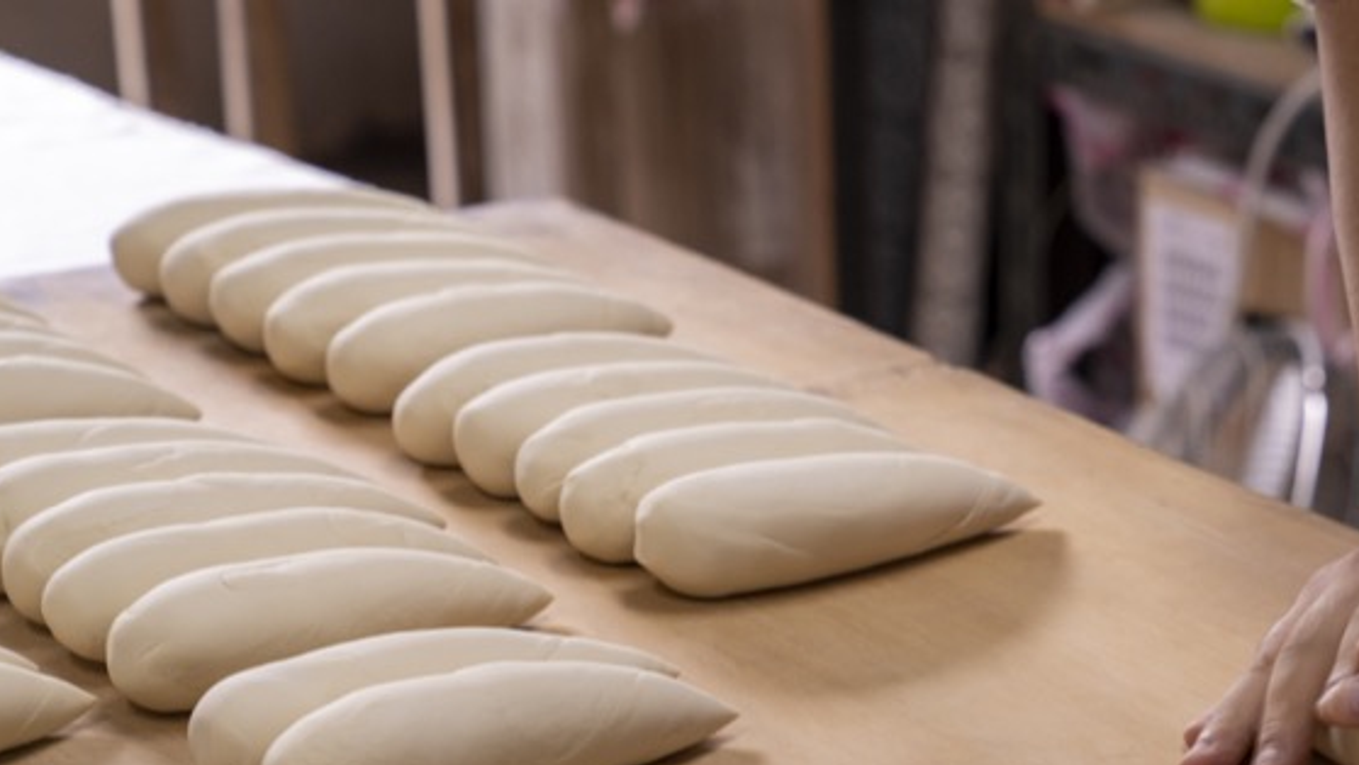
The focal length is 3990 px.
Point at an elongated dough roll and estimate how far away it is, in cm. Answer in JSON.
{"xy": [351, 671], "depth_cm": 127.6}
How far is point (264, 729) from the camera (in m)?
1.247
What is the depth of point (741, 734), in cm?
131.0
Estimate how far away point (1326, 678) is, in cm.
129.8
